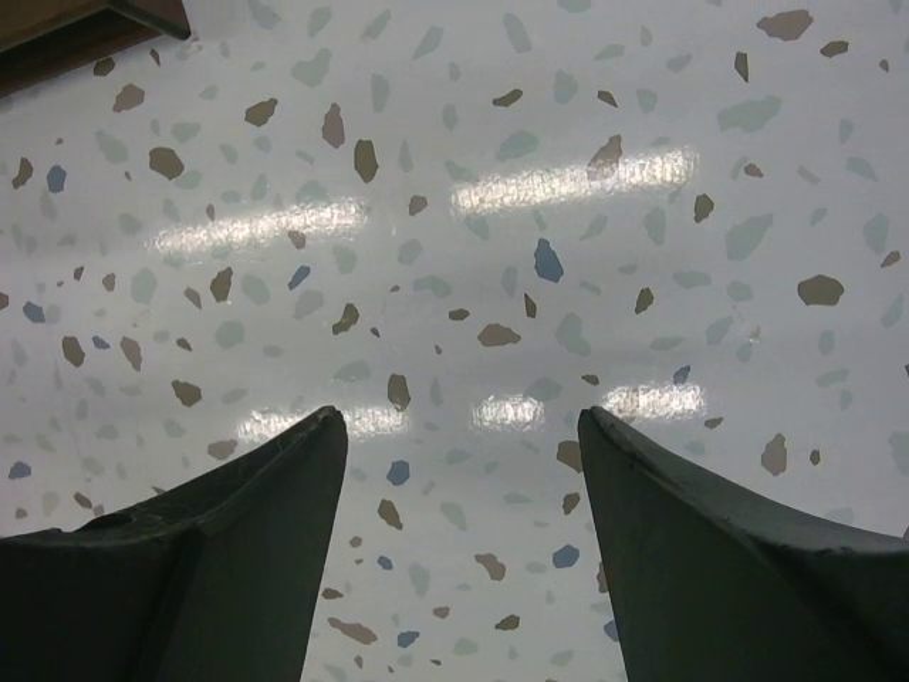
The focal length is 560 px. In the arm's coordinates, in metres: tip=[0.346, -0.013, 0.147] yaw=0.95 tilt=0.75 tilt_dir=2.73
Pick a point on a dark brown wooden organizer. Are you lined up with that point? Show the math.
Dark brown wooden organizer: pixel (36, 34)
Spot straight below the gripper: (515, 346)
Gap right in the picture ≈ -0.216 m
Gap up in the picture ≈ 0.146 m
Picture right, in the arm's axes = (cos(yaw), sin(yaw)) = (cos(0.95), sin(0.95)) = (0.582, 0.813)
Picture up, in the arm's axes = (-sin(yaw), cos(yaw)) = (-0.813, 0.582)
Move = gap right · picture right + gap up · picture up = -0.216 · (0.582, 0.813) + 0.146 · (-0.813, 0.582) = (-0.244, -0.091) m
New position = tip + move = (0.346, -0.013) + (-0.244, -0.091) = (0.102, -0.104) m
Length of the move = √((-0.244)² + (-0.091)²) = 0.260 m
Lined up (within 0.02 m)? 0.260 ≥ 0.02, so no
